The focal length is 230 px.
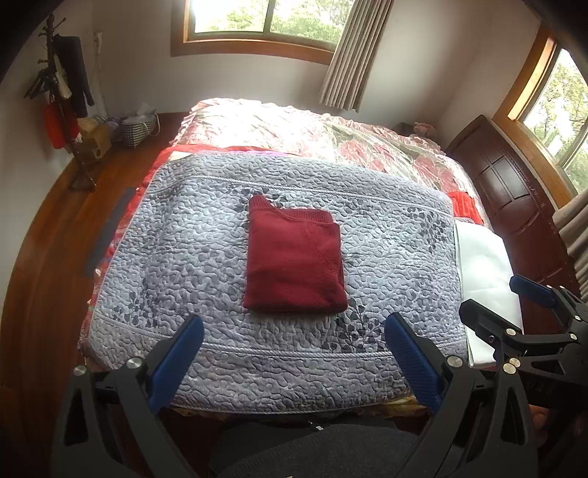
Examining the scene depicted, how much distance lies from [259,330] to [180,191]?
0.477 meters

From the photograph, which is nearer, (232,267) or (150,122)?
(232,267)

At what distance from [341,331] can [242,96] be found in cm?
207.6

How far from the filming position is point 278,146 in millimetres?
1130

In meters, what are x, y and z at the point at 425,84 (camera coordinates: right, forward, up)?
(1.199, 1.379, 1.515)

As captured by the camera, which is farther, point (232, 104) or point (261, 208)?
point (232, 104)

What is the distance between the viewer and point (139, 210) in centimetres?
66.3

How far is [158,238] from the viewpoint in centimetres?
60.4

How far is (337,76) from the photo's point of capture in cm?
140.2

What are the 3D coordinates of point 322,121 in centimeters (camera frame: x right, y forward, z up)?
(18.8, 133.0, 85.7)

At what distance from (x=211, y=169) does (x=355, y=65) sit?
1553 mm

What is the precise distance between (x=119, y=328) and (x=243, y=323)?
0.360m

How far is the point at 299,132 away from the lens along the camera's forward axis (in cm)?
123.6

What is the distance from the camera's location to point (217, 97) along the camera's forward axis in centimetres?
167.1

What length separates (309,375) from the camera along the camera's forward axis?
456 mm

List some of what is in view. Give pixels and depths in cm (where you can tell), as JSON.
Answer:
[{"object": "grey-blue quilted bedspread", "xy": [183, 257], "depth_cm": 51.6}, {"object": "dark wooden headboard", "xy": [514, 191]}, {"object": "floral quilt", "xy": [312, 132], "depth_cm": 126.3}, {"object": "coat stand", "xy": [62, 103]}, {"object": "white cloth", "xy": [485, 279], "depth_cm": 64.9}, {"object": "dark red knitted sweater", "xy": [294, 259], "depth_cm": 52.1}]

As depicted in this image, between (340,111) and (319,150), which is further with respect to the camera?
(340,111)

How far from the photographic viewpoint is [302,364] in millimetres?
467
